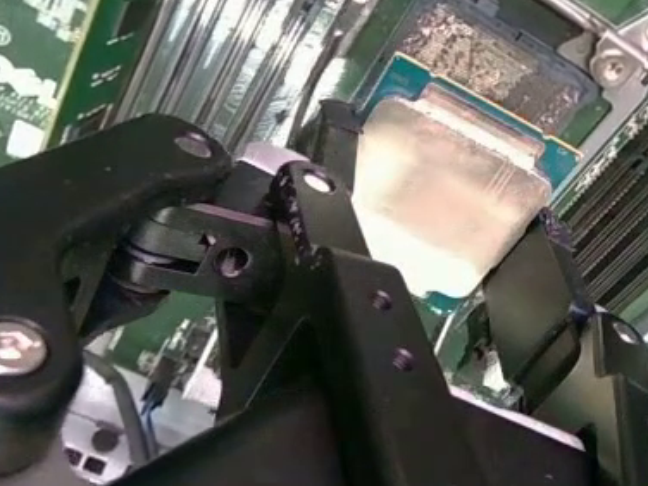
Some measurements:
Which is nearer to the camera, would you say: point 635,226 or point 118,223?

point 118,223

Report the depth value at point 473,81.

16.7 centimetres

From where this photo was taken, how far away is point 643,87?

16.4 centimetres

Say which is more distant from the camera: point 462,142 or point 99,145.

point 462,142

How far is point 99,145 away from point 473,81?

10.1 centimetres

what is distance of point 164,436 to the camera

29.5 centimetres

